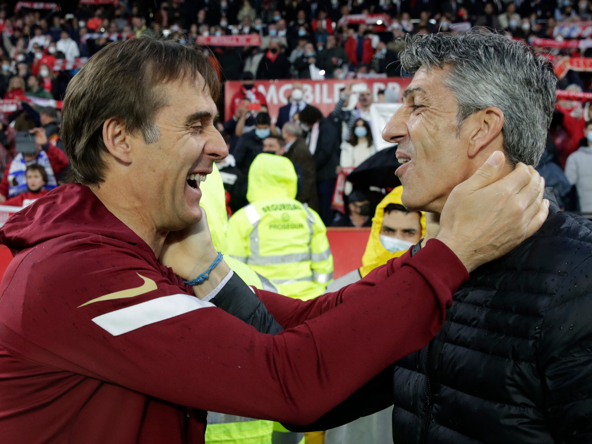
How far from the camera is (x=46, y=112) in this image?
993 cm

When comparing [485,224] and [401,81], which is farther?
[401,81]

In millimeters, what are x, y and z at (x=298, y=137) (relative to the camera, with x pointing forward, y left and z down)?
(8965, -38, -1241)

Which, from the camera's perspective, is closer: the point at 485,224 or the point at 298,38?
the point at 485,224

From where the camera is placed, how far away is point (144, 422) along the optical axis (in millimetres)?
1476

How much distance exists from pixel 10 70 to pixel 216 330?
14.9 m

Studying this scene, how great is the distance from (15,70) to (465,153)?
1427 centimetres

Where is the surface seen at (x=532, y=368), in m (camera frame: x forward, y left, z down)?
(1.51, -0.58, 0.36)

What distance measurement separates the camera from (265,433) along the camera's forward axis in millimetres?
3133

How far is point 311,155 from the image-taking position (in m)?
8.90

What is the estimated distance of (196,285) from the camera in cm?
198

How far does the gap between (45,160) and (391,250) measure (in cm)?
589

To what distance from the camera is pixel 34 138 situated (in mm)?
8741

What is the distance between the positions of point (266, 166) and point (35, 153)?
449 centimetres

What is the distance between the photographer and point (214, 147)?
1763 millimetres

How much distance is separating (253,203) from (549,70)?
3742 millimetres

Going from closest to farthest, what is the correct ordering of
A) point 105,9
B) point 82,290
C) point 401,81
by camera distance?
point 82,290 < point 401,81 < point 105,9

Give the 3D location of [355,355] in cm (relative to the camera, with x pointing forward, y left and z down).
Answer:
(137, -13, 30)

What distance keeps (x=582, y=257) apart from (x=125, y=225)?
1160mm

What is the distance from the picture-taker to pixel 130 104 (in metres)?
1.64

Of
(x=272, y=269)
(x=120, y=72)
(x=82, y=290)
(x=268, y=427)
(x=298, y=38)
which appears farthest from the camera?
(x=298, y=38)

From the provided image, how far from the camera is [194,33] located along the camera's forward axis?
53.4ft

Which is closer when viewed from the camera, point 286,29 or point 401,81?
point 401,81
